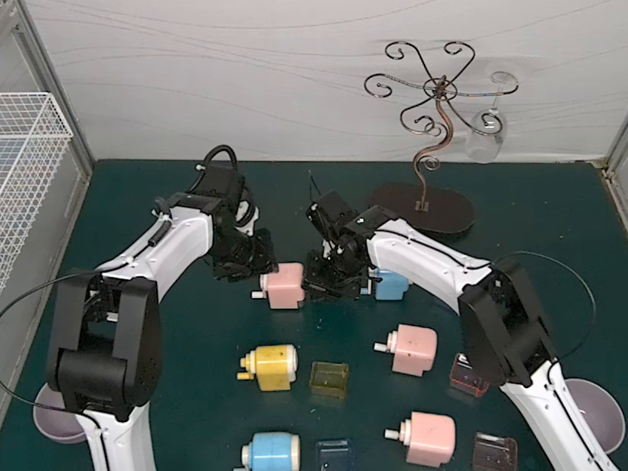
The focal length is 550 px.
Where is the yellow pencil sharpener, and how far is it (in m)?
(274, 367), 0.856 m
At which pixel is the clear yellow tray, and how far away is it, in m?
(330, 381), 0.916 m
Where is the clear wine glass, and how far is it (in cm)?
(482, 144), 102.8 cm
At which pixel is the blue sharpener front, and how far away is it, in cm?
(272, 458), 75.9 cm
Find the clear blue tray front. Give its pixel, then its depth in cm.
(335, 463), 83.5 cm
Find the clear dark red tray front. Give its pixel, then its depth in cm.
(495, 457), 83.4 cm
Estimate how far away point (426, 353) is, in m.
0.874
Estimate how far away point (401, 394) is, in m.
0.905
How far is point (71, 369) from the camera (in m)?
0.527
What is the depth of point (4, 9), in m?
0.928
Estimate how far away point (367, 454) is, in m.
0.835
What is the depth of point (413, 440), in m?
0.785
